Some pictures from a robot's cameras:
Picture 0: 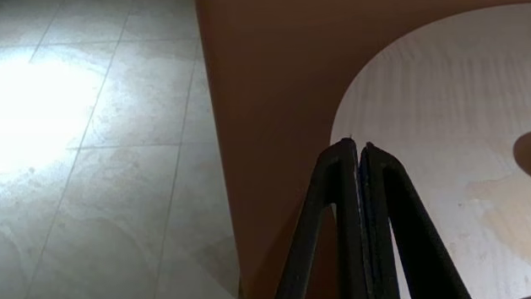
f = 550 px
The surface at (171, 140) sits 1.69m from the camera.
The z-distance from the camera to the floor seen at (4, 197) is 1.55m.
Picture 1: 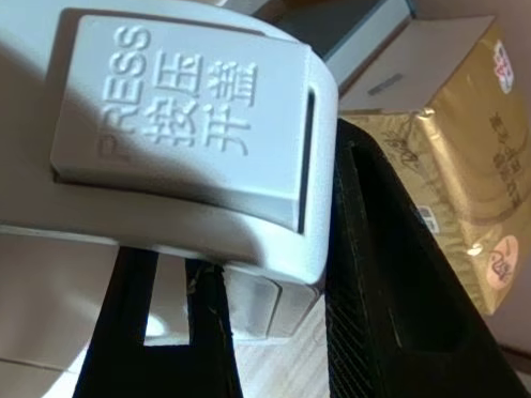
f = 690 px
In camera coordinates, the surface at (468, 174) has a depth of 0.35m.
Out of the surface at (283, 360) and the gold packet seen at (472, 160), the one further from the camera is the surface at (283, 360).
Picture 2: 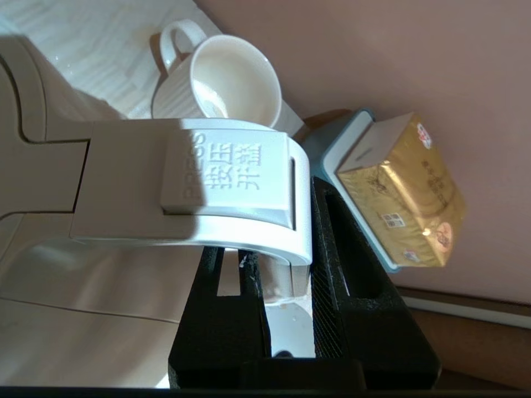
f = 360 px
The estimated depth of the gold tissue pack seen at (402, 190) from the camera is 0.33m.
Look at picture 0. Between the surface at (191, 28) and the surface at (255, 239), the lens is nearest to the surface at (255, 239).
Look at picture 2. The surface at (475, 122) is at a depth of 0.36m.
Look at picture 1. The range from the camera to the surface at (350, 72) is 0.37m.
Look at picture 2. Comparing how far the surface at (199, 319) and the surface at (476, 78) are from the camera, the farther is the surface at (476, 78).
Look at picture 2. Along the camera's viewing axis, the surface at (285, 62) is 0.41m out.
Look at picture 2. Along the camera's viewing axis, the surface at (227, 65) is 0.32m out.
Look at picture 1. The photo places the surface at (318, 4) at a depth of 0.44m.
